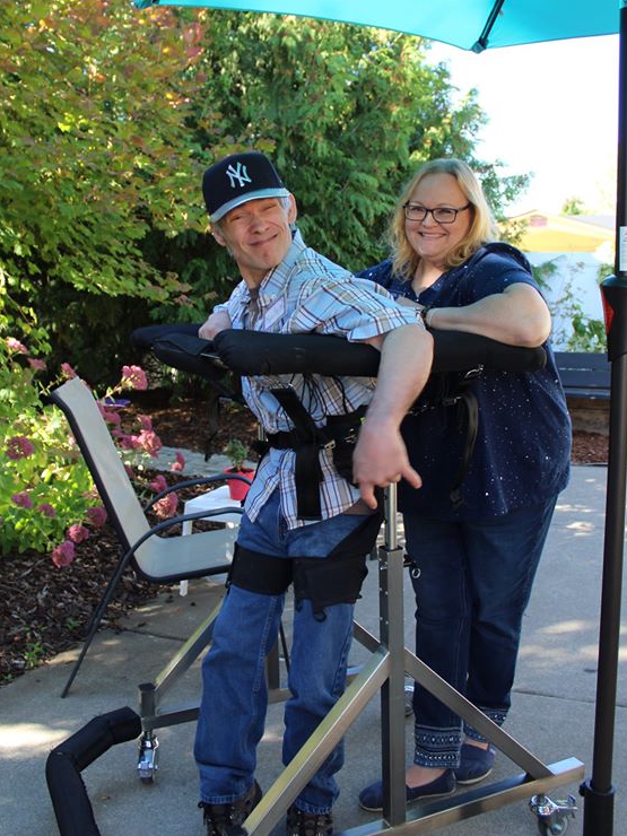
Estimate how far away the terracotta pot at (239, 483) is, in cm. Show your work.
Opposite edges: (241, 466), (241, 504)
Physical span ≈ 17.0 cm
Span in pixels = 504 − 466 = 38 px
Focal length ≈ 930 px
Distance from the camera = focal length × physical span / span in pixels = 930 × 17.0 / 38 = 416.1 cm
